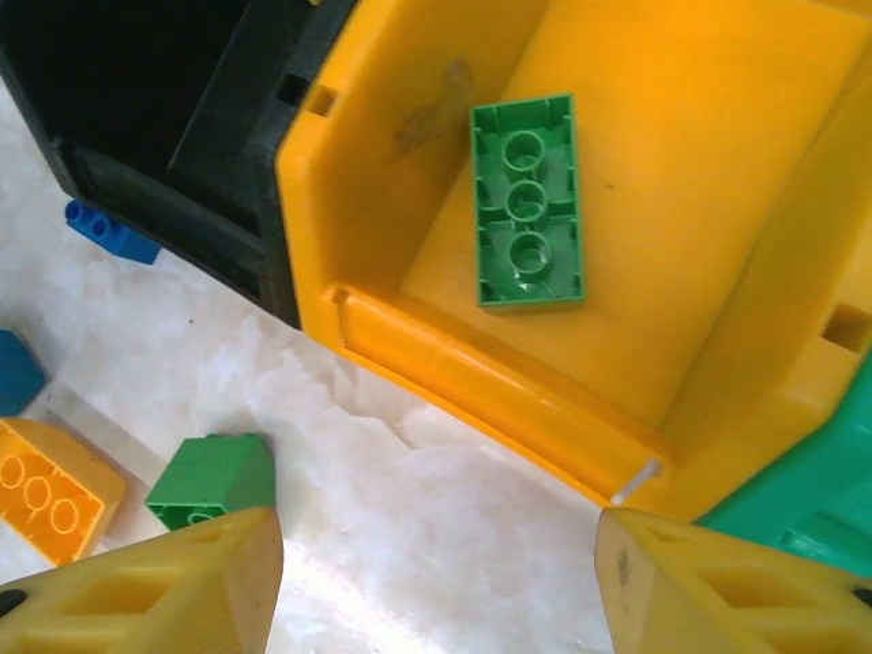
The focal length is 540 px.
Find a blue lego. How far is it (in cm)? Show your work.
Pixel: (91, 224)
Opposite edges: (66, 209), (153, 259)
Apparent span = √((153 − 66)² + (259 − 209)²) = 100 px
True span ≈ 3.9 cm
Depth = focal length × true span ÷ apparent span = 540 × 3.9 ÷ 100 = 21.1 cm
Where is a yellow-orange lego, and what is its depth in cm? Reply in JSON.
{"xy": [61, 496], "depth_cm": 20.3}
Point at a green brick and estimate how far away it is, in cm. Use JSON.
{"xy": [220, 476], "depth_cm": 18.3}
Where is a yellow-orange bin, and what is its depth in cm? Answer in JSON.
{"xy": [715, 341], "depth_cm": 15.6}
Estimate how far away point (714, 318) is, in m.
0.168
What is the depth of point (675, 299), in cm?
17.1
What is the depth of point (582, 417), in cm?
13.3
